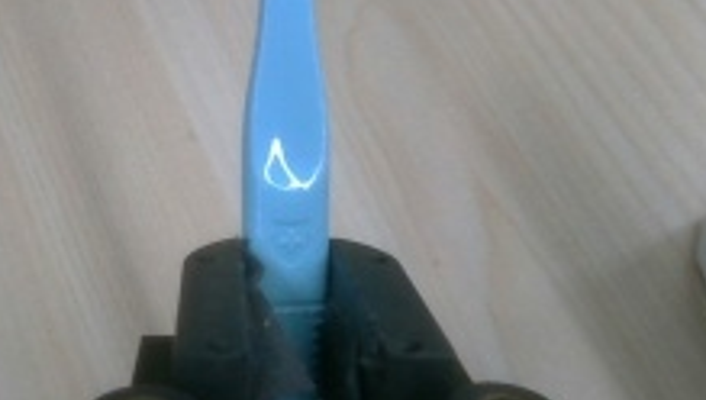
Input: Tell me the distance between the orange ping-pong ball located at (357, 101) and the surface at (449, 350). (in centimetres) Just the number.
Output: not in the image
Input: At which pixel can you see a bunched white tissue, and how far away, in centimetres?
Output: bunched white tissue not found
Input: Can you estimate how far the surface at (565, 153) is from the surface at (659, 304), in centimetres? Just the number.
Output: 5
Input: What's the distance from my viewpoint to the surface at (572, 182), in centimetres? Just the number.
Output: 22
